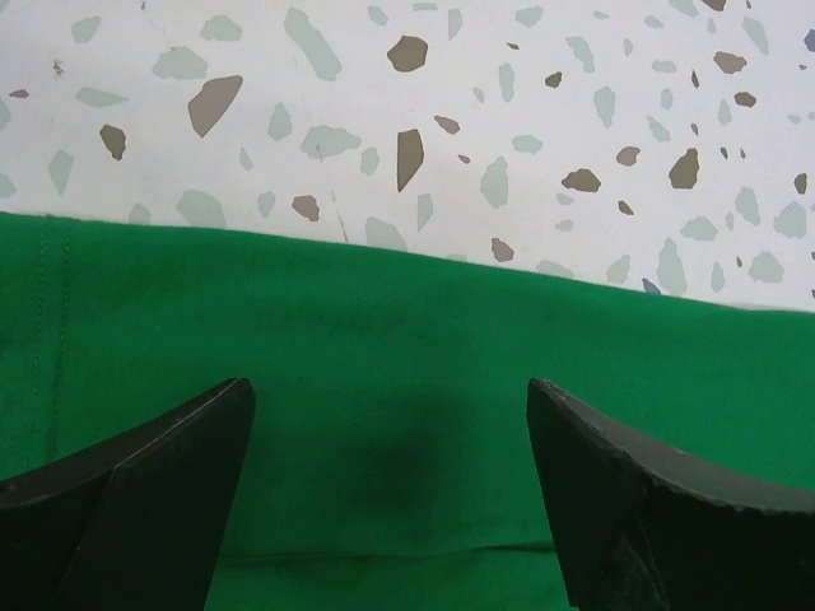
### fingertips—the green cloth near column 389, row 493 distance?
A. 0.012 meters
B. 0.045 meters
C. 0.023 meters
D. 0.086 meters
B.

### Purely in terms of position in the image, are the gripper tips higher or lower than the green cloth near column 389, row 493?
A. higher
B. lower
A.

